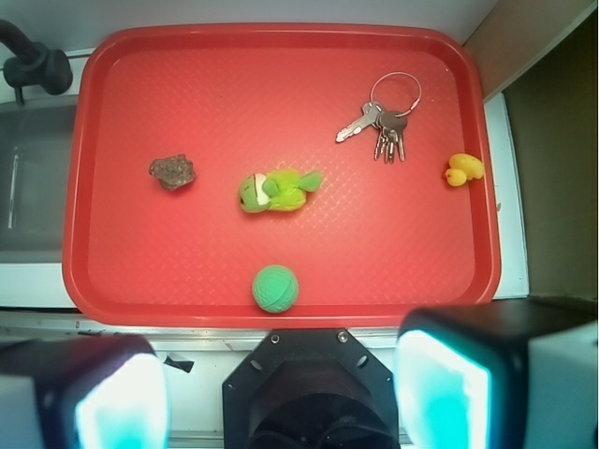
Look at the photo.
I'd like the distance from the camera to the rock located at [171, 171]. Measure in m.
approx. 0.27 metres
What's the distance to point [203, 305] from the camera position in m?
approx. 0.28 metres
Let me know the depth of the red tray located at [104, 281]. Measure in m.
approx. 0.28 metres
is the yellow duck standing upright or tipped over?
it's tipped over on its side.
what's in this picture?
a red tray seen from above holding a rock, a green plush toy, a green ball, a bunch of keys and a small yellow rubber duck, with parts of a gripper at the bottom edge.
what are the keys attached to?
they're on a wire key ring.
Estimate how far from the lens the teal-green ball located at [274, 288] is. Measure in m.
approx. 0.26 metres
